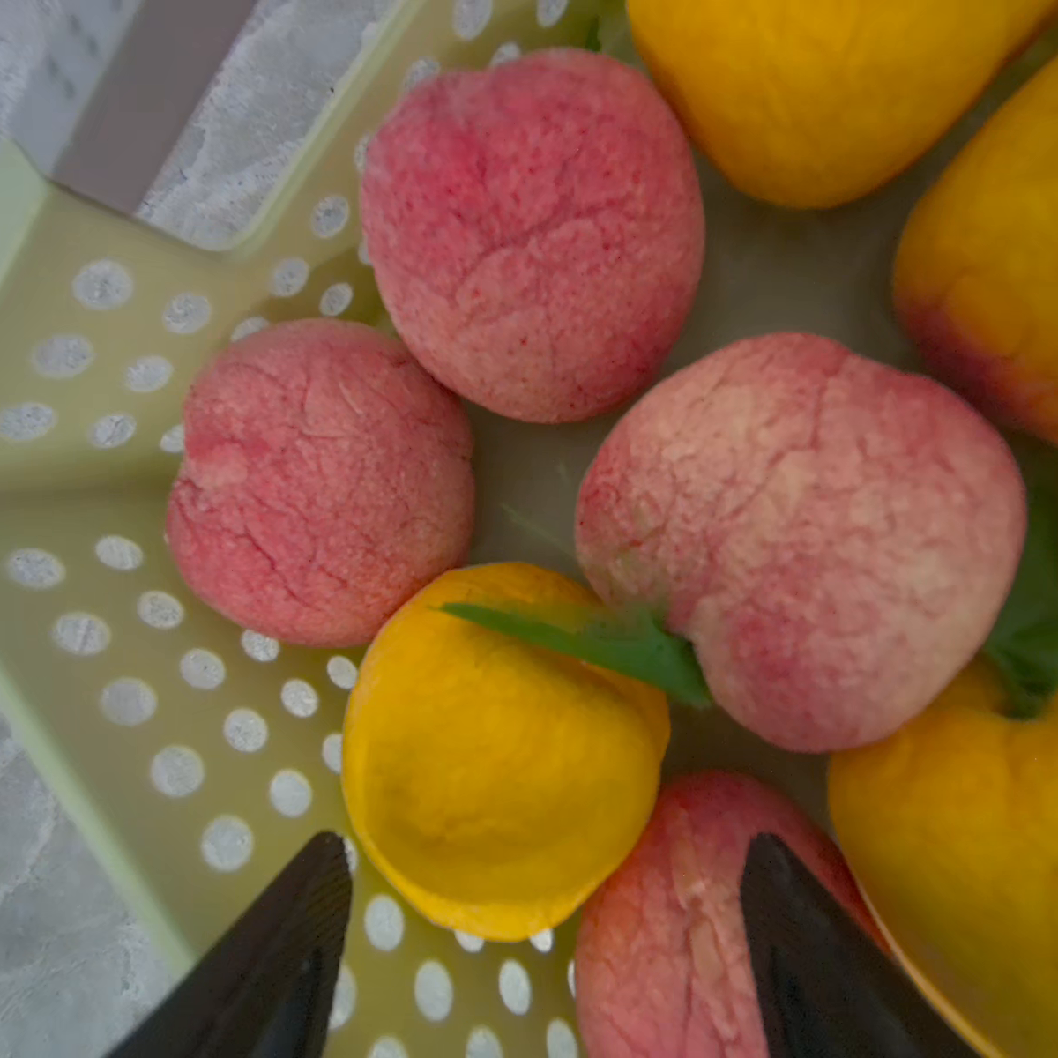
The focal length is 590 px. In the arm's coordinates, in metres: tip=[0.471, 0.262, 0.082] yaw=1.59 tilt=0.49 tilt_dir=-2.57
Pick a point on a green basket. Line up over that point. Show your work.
Green basket: at (44, 477)
Spot straight below the gripper: (561, 851)
Gap right in the image ≈ -0.101 m
Gap up in the image ≈ 0.059 m
Image right, in the arm's axes = (cos(yaw), sin(yaw)) = (cos(1.59), sin(1.59)) = (-0.019, 1.000)
Image up, in the arm's axes = (-sin(yaw), cos(yaw)) = (-1.000, -0.019)
Move = gap right × image right + gap up × image up = -0.101 × (-0.019, 1.000) + 0.059 × (-1.000, -0.019) = (-0.057, -0.102) m
New position = tip + move = (0.471, 0.262) + (-0.057, -0.102) = (0.414, 0.160) m
Length of the move = √((-0.057)² + (-0.102)²) = 0.117 m
Lined up before moving (within 0.02 m)? 0.117 ≥ 0.02, so no
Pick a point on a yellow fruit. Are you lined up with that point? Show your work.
Yellow fruit: at (502, 750)
Spot straight below the gripper: (561, 851)
Gap right in the image ≈ -0.010 m
Gap up in the image ≈ 0.016 m
Image right, in the arm's axes = (cos(yaw), sin(yaw)) = (cos(1.59), sin(1.59)) = (-0.019, 1.000)
Image up, in the arm's axes = (-sin(yaw), cos(yaw)) = (-1.000, -0.019)
Move = gap right × image right + gap up × image up = -0.010 × (-0.019, 1.000) + 0.016 × (-1.000, -0.019) = (-0.016, -0.010) m
New position = tip + move = (0.471, 0.262) + (-0.016, -0.010) = (0.455, 0.252) m
Length of the move = √((-0.016)² + (-0.010)²) = 0.019 m
Lined up (within 0.02 m)? 0.019 < 0.02, so yes
